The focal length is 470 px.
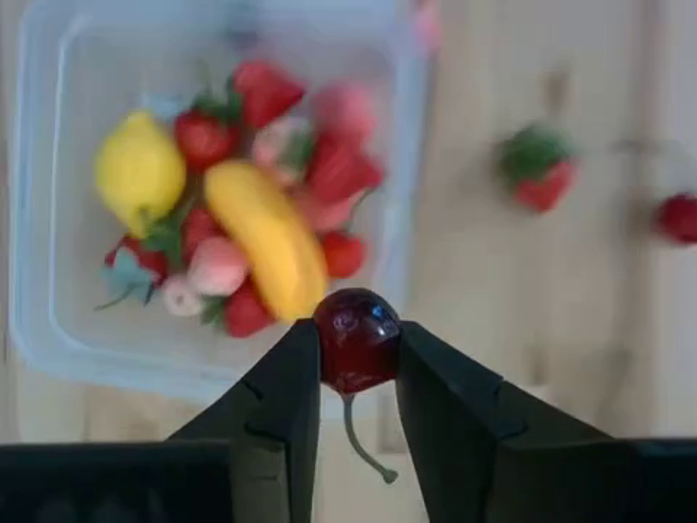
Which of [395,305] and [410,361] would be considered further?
[395,305]

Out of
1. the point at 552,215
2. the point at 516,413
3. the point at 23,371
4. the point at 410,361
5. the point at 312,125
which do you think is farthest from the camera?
the point at 23,371

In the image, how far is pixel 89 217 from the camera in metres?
0.263

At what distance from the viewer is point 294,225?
220 millimetres

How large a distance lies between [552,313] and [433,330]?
6.2cm

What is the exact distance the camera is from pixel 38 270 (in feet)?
0.681

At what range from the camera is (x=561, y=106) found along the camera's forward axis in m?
0.244

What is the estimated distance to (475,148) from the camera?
0.814 ft

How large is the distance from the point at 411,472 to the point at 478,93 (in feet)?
0.680

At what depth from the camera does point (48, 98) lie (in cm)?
20.1

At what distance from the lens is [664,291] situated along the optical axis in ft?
0.817

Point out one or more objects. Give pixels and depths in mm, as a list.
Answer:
- tupperware (66, 342): 221 mm

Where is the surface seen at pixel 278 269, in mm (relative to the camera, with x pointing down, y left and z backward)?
(4, 33, -218)

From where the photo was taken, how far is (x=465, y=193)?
9.87 inches

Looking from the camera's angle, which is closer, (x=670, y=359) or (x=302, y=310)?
(x=302, y=310)

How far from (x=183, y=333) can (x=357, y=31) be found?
0.623 feet

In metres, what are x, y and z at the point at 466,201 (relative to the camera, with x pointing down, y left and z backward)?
(-0.031, -0.061, -0.251)

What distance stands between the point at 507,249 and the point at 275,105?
0.455 feet
